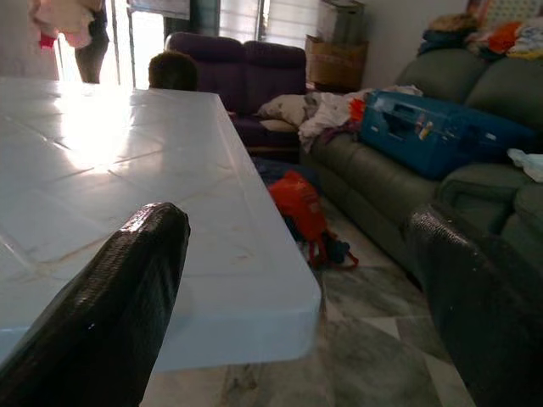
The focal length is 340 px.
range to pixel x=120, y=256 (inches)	2.7
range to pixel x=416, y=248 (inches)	3.8
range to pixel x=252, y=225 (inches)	11.7
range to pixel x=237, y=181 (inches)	15.3
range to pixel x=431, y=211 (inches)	3.7
